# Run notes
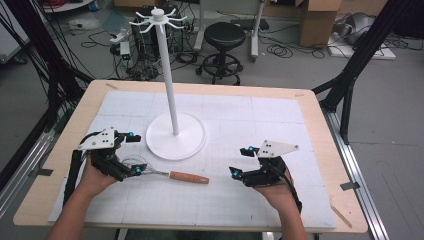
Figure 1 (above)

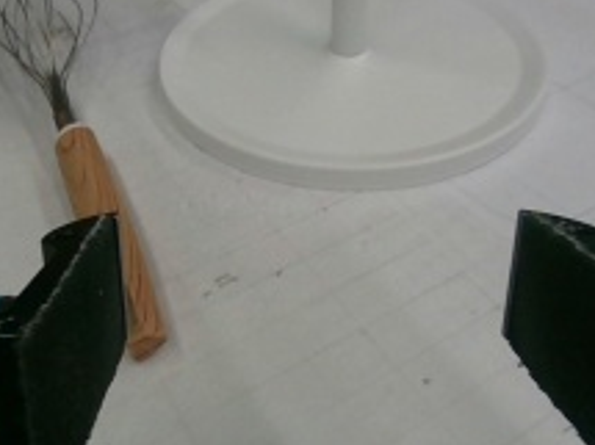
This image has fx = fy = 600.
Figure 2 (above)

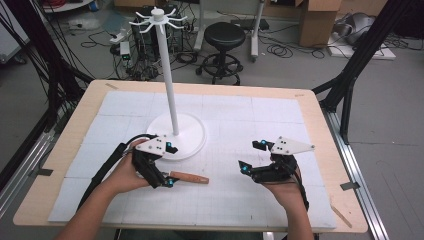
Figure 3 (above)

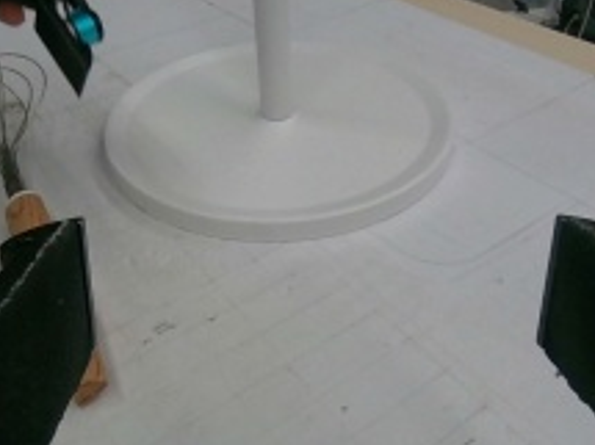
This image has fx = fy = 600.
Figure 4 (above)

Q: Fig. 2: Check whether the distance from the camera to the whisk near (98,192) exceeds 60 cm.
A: no
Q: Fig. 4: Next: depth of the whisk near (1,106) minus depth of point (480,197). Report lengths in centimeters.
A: 8.2 cm
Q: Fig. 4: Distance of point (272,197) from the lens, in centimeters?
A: 30.3 cm
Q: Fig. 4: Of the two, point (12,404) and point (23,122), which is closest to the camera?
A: point (12,404)
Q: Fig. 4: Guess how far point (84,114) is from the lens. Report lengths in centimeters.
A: 39.0 cm
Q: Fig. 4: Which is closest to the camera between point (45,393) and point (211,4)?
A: point (45,393)
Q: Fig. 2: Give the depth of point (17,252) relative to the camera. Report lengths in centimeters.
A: 24.3 cm
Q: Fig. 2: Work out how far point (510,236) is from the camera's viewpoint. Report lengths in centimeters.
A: 24.9 cm
